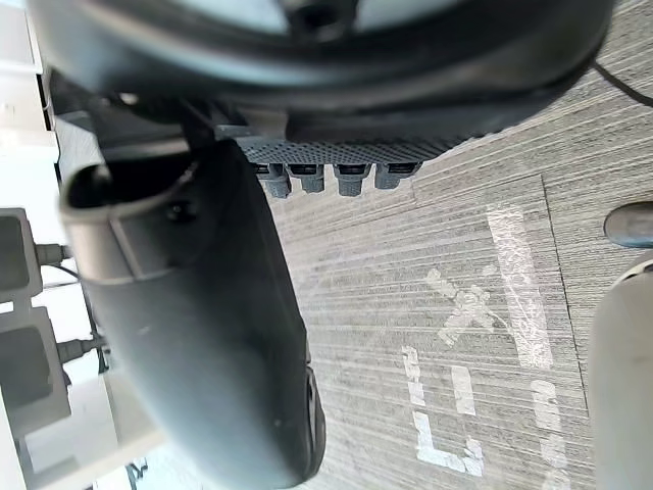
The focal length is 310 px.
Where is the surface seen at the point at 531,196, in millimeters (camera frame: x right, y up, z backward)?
(350, 93, -534)

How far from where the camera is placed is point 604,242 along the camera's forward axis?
1.560ft

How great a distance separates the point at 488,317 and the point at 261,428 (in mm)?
658

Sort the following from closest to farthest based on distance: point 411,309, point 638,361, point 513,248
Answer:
point 638,361 → point 513,248 → point 411,309

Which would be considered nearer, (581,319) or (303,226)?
(581,319)

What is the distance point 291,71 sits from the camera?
46 millimetres

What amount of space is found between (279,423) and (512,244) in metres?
0.611

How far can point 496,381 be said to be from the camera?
63.3 centimetres

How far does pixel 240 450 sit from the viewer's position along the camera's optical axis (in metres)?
0.068

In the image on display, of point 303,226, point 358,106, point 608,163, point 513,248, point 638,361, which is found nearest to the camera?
point 358,106

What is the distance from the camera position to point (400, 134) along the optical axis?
0.066 m

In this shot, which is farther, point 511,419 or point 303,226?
point 303,226

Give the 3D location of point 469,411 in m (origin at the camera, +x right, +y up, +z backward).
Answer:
(0.310, -0.359, -0.682)

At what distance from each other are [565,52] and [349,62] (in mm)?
40

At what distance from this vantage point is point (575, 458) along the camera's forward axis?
1.798ft

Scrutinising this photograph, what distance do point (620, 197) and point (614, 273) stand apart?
11.6cm

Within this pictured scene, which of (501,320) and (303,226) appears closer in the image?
(501,320)

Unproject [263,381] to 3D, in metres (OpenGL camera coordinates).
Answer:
(-0.014, -0.027, -0.064)

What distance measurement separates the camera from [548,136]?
0.503 meters

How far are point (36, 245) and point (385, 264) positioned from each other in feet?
3.541

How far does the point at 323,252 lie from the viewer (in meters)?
0.892

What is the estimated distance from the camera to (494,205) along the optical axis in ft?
1.895

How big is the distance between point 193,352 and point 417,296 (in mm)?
710
